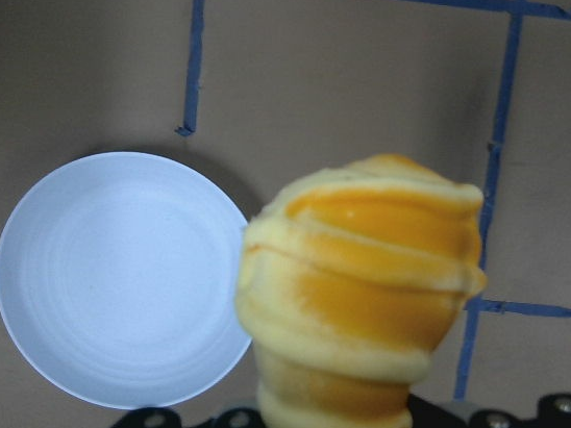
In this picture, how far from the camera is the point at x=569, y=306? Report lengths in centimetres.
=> Estimated at 40.6 cm.
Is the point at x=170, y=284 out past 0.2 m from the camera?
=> Yes
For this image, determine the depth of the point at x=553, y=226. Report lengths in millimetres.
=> Its depth is about 394 mm.
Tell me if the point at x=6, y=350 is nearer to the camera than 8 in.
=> No
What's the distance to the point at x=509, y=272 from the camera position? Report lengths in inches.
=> Looks like 15.7 in.
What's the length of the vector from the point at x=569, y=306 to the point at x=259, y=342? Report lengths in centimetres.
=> Straight line: 39.1 cm.
